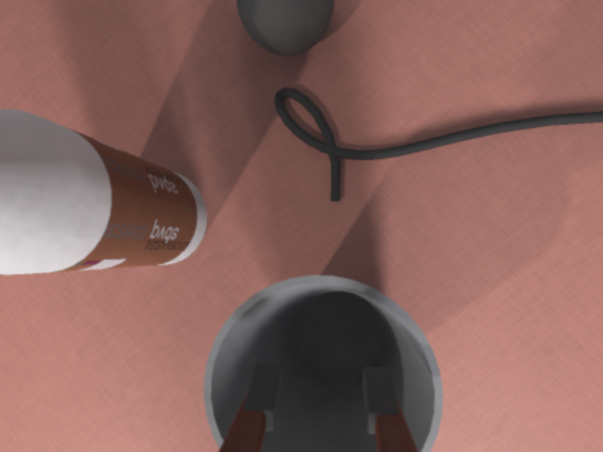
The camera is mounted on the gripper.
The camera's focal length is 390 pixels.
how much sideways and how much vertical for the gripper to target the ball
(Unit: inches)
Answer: left 0.9 inches, then up 5.3 inches
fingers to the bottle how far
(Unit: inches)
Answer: 4.5 inches
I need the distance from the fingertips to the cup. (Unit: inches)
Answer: 3.9 inches
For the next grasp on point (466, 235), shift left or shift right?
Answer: right
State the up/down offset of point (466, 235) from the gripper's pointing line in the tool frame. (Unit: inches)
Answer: up 0.7 inches
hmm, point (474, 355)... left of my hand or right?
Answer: right
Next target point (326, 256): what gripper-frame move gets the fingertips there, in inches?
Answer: right 0.0 inches, then up 0.0 inches, then forward 4.7 inches
